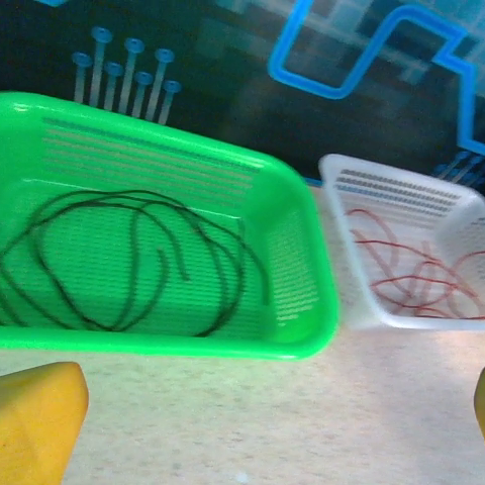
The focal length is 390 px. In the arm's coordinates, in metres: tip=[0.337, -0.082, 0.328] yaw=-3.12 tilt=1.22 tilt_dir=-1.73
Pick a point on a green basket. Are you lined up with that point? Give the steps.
Green basket: pixel (304, 345)
Where the gripper would land if it went straight down: below the image
Error right in the image ~ 0.131 m
Error up in the image ~ 0.130 m
Image right, in the arm's axes = (cos(yaw), sin(yaw)) = (cos(-3.12), sin(-3.12)) = (-1.000, -0.022)
Image up, in the arm's axes = (-sin(yaw), cos(yaw)) = (0.022, -1.000)
Move = error right * image right + error up * image up = 0.131 * (-1.000, -0.022) + 0.130 * (0.022, -1.000) = (-0.128, -0.133) m
Target = tip + move = (0.337, -0.082) + (-0.128, -0.133) = (0.209, -0.215) m
Distance to move = sqrt((-0.128)**2 + (-0.133)**2) = 0.185 m
Lined up (within 0.02 m)? 0.185 >= 0.02, so no
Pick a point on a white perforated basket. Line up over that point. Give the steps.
White perforated basket: pixel (425, 321)
Where the gripper would land if it went straight down: below the image
Error right in the image ~ 0.282 m
Error up in the image ~ 0.186 m
Image right, in the arm's axes = (cos(yaw), sin(yaw)) = (cos(-3.12), sin(-3.12)) = (-1.000, -0.022)
Image up, in the arm's axes = (-sin(yaw), cos(yaw)) = (0.022, -1.000)
Move = error right * image right + error up * image up = 0.282 * (-1.000, -0.022) + 0.186 * (0.022, -1.000) = (-0.278, -0.192) m
Target = tip + move = (0.337, -0.082) + (-0.278, -0.192) = (0.059, -0.274) m
Distance to move = sqrt((-0.278)**2 + (-0.192)**2) = 0.338 m
Lined up to begin with (within 0.02 m)? 0.338 >= 0.02, so no
